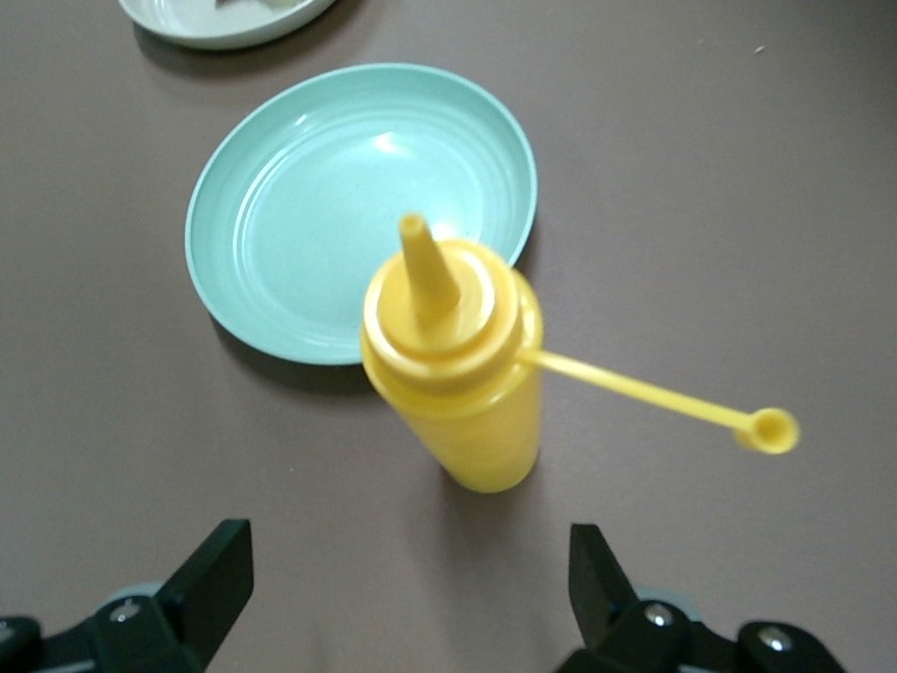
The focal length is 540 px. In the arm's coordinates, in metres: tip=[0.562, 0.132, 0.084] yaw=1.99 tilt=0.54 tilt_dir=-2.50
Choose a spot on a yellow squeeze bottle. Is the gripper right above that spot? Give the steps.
Yellow squeeze bottle: at (453, 316)
Going straight down, the gripper lands at: (454, 547)
Error right in the picture ≈ 0.020 m
Error up in the picture ≈ 0.044 m
Picture right, in the arm's axes = (cos(yaw), sin(yaw)) = (cos(1.99), sin(1.99)) = (-0.407, 0.913)
Picture up, in the arm's axes = (-sin(yaw), cos(yaw)) = (-0.913, -0.407)
Move = error right × picture right + error up × picture up = 0.020 × (-0.407, 0.913) + 0.044 × (-0.913, -0.407) = (-0.048, 0.000) m
New position = tip + move = (0.562, 0.132) + (-0.048, 0.000) = (0.514, 0.132) m
Length of the move = √((-0.048)² + 0.000²) = 0.048 m
Lined up (within 0.02 m)? 0.048 ≥ 0.02, so no
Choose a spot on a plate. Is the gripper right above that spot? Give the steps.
Plate: at (303, 195)
Going straight down, the gripper lands at: (454, 547)
Error right in the picture ≈ -0.089 m
Error up in the picture ≈ 0.202 m
Picture right, in the arm's axes = (cos(yaw), sin(yaw)) = (cos(1.99), sin(1.99)) = (-0.407, 0.913)
Picture up, in the arm's axes = (-sin(yaw), cos(yaw)) = (-0.913, -0.407)
Move = error right × picture right + error up × picture up = -0.089 × (-0.407, 0.913) + 0.202 × (-0.913, -0.407) = (-0.148, -0.163) m
New position = tip + move = (0.562, 0.132) + (-0.148, -0.163) = (0.414, -0.031) m
Length of the move = √((-0.148)² + (-0.163)²) = 0.220 m
Lined up (within 0.02 m)? 0.220 ≥ 0.02, so no
